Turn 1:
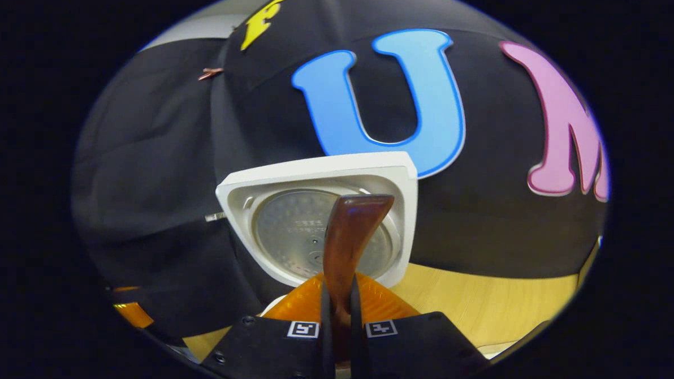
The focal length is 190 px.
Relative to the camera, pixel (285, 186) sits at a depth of 17.0 cm.
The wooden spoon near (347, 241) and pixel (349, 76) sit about 30.7 cm from each other.
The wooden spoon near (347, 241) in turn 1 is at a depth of 8.9 cm.
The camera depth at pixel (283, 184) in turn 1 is 17.0 cm.
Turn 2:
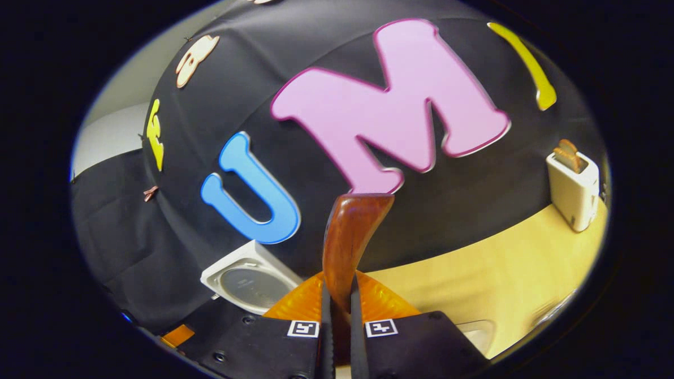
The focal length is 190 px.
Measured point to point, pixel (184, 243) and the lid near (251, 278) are 63.6 cm apart.
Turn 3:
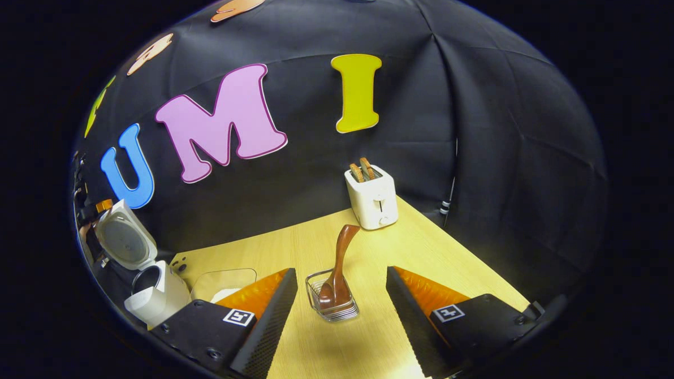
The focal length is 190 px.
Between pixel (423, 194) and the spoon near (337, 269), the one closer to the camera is the spoon near (337, 269).
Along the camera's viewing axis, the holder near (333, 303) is 24.6 cm out.
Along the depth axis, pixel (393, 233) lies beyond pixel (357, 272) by 10.4 cm.
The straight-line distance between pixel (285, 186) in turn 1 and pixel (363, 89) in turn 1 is 22.8 cm.
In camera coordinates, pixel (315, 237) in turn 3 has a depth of 57.3 cm.
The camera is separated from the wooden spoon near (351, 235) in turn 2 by 8.8 cm.
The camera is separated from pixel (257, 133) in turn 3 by 44.1 cm.
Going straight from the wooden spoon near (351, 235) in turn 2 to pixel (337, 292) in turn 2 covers 4.7 cm.
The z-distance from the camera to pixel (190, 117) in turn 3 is 33.4 cm.
